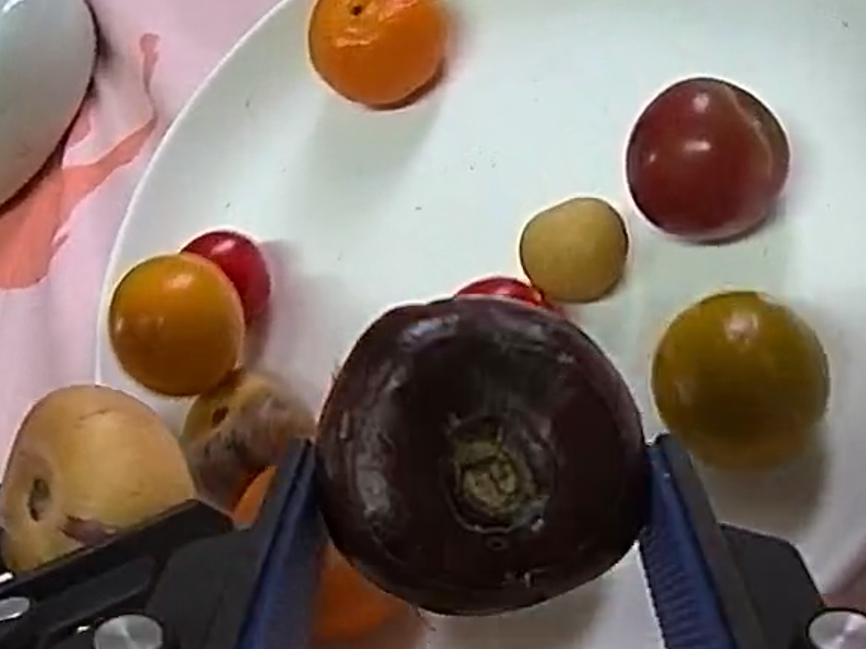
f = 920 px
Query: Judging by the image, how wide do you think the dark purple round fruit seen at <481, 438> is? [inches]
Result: About 1.6 inches
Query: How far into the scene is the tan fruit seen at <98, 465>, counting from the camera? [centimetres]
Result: About 15.0 centimetres
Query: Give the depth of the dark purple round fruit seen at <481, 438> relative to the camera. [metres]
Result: About 0.112 metres
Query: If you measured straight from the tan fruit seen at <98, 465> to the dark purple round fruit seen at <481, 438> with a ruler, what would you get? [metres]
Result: About 0.080 metres
